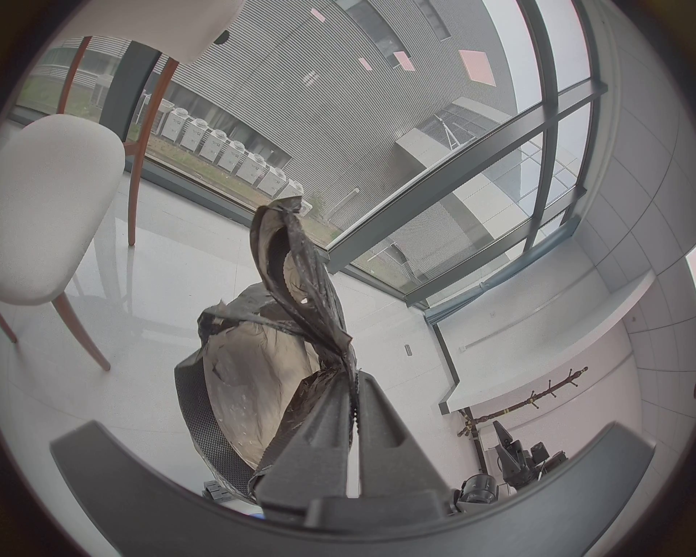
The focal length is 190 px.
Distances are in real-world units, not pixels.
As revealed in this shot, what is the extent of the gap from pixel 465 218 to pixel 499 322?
1.98 m

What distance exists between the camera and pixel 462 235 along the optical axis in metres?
1.56

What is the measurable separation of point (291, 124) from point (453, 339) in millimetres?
3226

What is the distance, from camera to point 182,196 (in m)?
0.65

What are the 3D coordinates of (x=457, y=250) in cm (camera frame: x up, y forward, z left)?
(30.0, 176.3, -113.7)

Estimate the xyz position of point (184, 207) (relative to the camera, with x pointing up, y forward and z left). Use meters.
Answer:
(0.319, 0.640, 0.728)

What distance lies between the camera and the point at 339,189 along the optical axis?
973 millimetres

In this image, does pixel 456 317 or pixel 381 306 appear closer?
pixel 381 306

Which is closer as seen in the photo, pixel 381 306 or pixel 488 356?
pixel 381 306

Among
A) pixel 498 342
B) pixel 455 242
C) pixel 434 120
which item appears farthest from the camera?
pixel 498 342

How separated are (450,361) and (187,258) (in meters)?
3.32

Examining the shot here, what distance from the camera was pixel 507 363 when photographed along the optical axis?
2.10 m

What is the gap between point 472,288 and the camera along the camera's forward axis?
247.9 centimetres

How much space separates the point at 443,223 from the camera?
1364 millimetres

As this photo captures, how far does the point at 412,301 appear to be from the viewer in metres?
2.32

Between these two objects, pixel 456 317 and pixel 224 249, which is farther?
pixel 456 317

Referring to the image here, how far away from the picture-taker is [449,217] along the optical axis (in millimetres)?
1323

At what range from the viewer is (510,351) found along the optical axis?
2.13 metres

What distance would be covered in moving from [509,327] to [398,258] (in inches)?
88.71

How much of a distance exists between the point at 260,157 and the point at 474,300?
3155mm

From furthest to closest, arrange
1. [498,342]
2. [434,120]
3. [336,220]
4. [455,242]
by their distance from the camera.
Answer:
[498,342] → [455,242] → [336,220] → [434,120]

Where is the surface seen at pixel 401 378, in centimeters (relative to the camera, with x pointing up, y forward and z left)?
(-78.7, 134.8, -42.6)

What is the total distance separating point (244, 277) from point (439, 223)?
138.5cm
